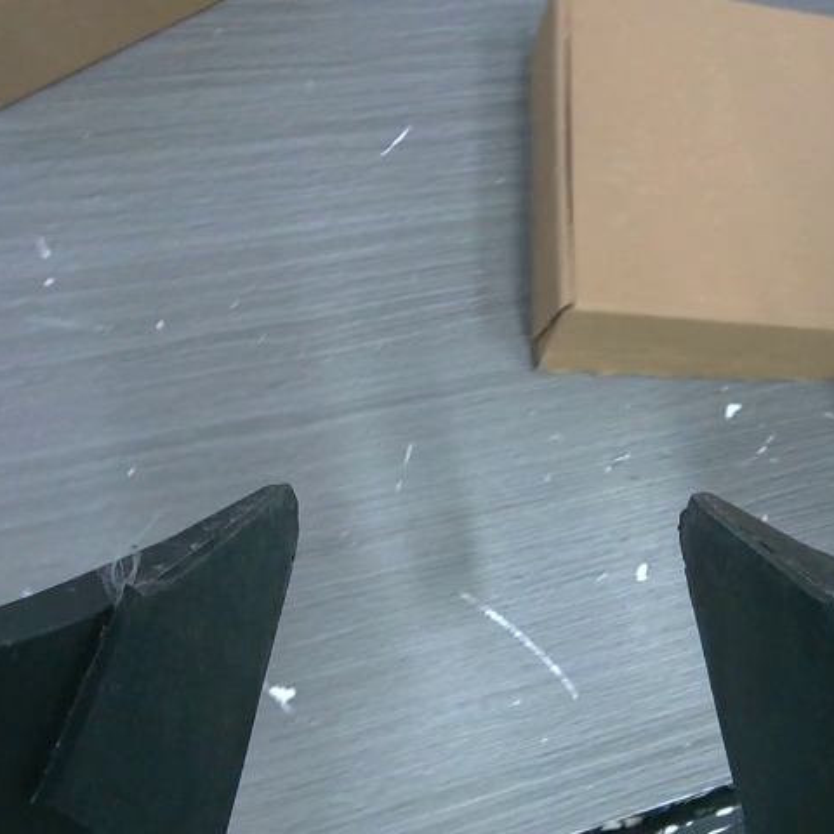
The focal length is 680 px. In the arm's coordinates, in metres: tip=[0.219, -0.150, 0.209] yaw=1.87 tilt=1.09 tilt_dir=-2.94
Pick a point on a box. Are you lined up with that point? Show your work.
Box: at (772, 186)
Where the gripper would land if lowered vertically: (406, 531)
Error right in the picture ~ 0.173 m
Error up in the picture ~ 0.173 m
Picture right, in the arm's axes = (cos(yaw), sin(yaw)) = (cos(1.87), sin(1.87)) = (-0.295, 0.956)
Picture up, in the arm's axes = (-sin(yaw), cos(yaw)) = (-0.956, -0.295)
Move = error right * picture right + error up * picture up = 0.173 * (-0.295, 0.956) + 0.173 * (-0.956, -0.295) = (-0.216, 0.114) m
Target = tip + move = (0.219, -0.150) + (-0.216, 0.114) = (0.003, -0.036) m
Distance to move = sqrt((-0.216)**2 + 0.114**2) = 0.244 m
Lined up (within 0.02 m)? 0.244 >= 0.02, so no
